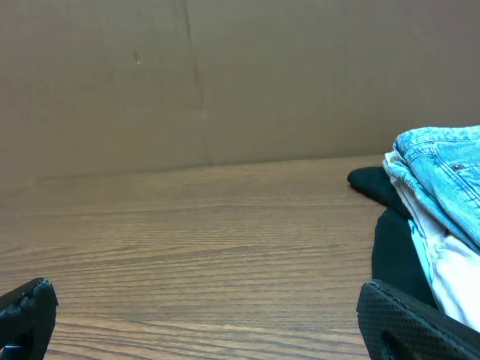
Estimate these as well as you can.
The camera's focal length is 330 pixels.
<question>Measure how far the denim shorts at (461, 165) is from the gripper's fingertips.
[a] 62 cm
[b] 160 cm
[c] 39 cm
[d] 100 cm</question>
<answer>[c]</answer>
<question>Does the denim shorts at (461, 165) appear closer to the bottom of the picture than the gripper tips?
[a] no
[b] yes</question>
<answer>[a]</answer>
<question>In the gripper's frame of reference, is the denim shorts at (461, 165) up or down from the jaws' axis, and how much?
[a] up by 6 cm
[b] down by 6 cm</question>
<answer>[b]</answer>
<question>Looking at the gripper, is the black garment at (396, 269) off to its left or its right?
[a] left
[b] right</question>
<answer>[b]</answer>
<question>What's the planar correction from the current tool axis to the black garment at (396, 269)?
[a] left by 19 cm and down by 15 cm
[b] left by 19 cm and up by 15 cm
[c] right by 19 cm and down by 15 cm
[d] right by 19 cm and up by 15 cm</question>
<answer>[c]</answer>
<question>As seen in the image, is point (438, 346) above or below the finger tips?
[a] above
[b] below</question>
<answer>[b]</answer>
